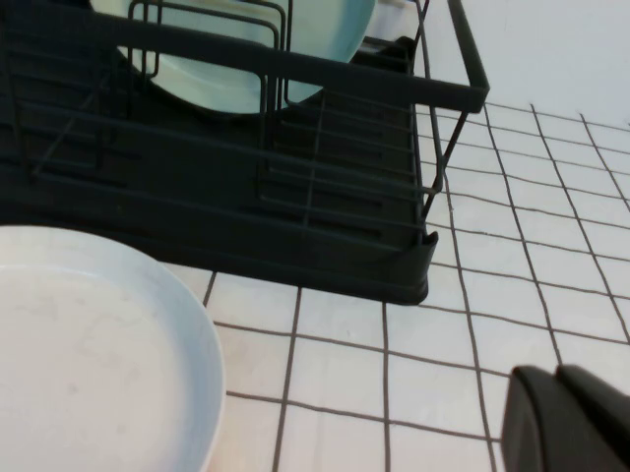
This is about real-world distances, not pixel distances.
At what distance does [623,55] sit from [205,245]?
0.423m

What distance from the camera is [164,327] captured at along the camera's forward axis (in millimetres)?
276

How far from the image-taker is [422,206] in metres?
0.359

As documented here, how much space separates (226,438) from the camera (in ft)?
0.826

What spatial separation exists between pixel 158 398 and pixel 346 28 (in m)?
0.286

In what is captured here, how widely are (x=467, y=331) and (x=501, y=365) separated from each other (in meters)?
0.024

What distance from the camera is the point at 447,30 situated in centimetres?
52.3

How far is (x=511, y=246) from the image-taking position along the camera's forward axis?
1.285 ft

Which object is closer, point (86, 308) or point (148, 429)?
point (148, 429)

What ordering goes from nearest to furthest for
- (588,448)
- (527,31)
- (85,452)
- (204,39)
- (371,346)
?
1. (588,448)
2. (85,452)
3. (204,39)
4. (371,346)
5. (527,31)

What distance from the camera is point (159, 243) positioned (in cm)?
31.9

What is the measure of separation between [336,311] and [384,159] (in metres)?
0.144

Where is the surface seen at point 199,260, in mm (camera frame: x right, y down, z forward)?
(-58, 9, 320)

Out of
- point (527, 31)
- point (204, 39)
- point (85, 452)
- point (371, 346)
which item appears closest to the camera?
point (85, 452)

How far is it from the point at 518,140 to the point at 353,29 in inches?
7.15

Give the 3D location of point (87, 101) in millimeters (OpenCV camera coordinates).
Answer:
(-141, -91, 385)

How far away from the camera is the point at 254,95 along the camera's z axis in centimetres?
44.1

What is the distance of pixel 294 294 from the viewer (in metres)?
0.319

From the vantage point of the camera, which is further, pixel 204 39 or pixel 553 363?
pixel 553 363

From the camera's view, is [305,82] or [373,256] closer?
[305,82]

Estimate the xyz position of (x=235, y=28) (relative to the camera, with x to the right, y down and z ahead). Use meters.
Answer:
(-0.051, -0.155, 0.429)

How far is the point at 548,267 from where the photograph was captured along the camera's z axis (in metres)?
0.381

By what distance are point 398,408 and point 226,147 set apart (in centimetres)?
15.0
